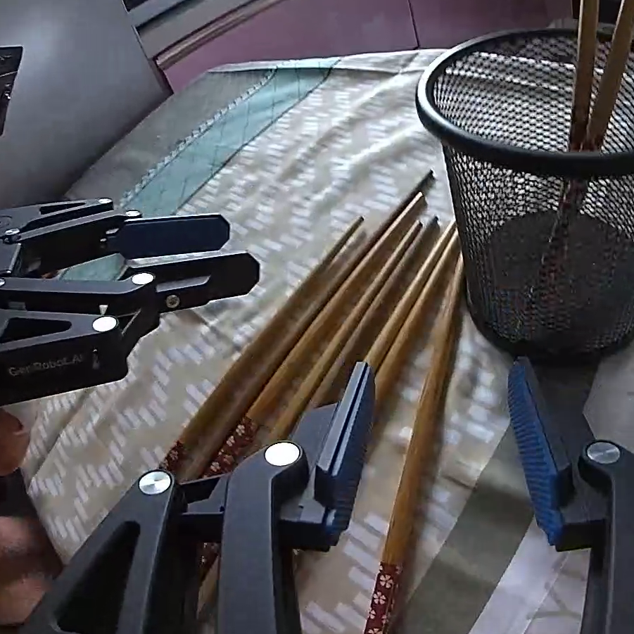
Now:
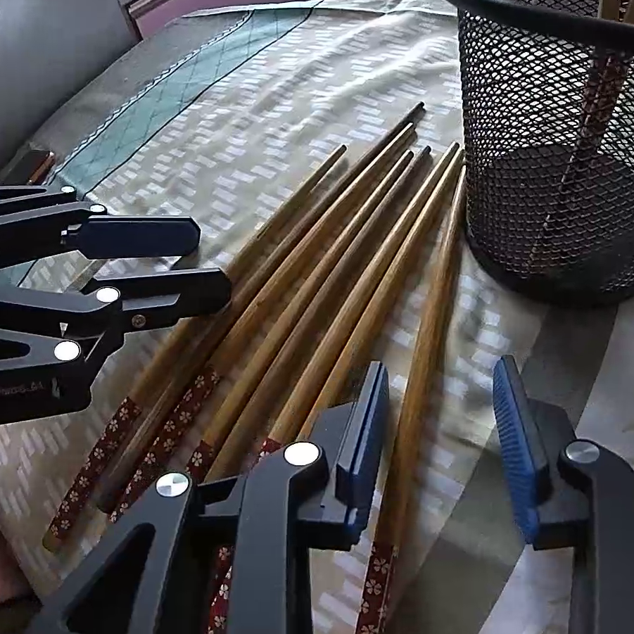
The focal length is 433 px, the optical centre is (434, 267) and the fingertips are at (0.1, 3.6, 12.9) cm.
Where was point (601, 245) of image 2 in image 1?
[583, 309]
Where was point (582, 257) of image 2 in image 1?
[566, 320]
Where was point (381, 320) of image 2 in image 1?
[393, 378]
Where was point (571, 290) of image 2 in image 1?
[556, 351]
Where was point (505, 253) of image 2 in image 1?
[497, 321]
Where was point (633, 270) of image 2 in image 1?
[614, 330]
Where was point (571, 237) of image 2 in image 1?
[555, 304]
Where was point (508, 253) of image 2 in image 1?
[500, 321]
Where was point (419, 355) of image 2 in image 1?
[423, 408]
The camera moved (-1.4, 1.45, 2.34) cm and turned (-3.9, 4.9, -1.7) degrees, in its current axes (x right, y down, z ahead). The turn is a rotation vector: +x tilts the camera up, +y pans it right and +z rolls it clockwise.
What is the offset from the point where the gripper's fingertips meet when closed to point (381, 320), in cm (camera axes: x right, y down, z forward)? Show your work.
In image 1: (393, 378)
Lens distortion: small
Without the rotation = (393, 378) rotated by (3.9, -4.9, 1.7) degrees = (353, 346)
Disparity in x = 353 - 381 = -28 px
Pixels from centre = 353 - 434 = -81 px
Depth = (focal length * move right - pixels from centre * move ahead) / disparity = (433 * (-1.4) - (-81) * 2.34) / (-28) = (-606.2 - (-189.54)) / (-28) = -416.66 / (-28) = 14.9 cm
Right of the camera = (x - centre x) * depth / focal length = (381 - 434) * 14.9 / 433 = -1.8 cm
Down from the camera = (y - centre y) * depth / focal length = (320 - 267) * 14.9 / 433 = 1.8 cm
Offset = (right, down, depth) - fingertips = (-1.8, 1.8, 14.9) - (0.1, 3.6, 12.9) = (-1.9, -1.8, 2.0) cm
Between the fingers? no
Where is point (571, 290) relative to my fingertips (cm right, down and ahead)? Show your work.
In image 1: (556, 351)
Lens distortion: small
Without the rotation = (556, 351) rotated by (3.9, -4.9, 1.7) degrees = (514, 322)
Disparity in x = 514 - 571 = -57 px
Pixels from centre = 514 - 434 = 80 px
Depth = (focal length * move right - pixels from centre * move ahead) / disparity = (433 * (-1.4) - 80 * 2.34) / (-57) = (-606.2 - 187.2) / (-57) = -793.4 / (-57) = 13.9 cm
Right of the camera ~ 4.6 cm
Down from the camera ~ 0.8 cm
Offset = (right, down, depth) - fingertips = (4.6, 0.8, 13.9) - (0.1, 3.6, 12.9) = (4.5, -2.8, 1.0) cm
Between the fingers? no
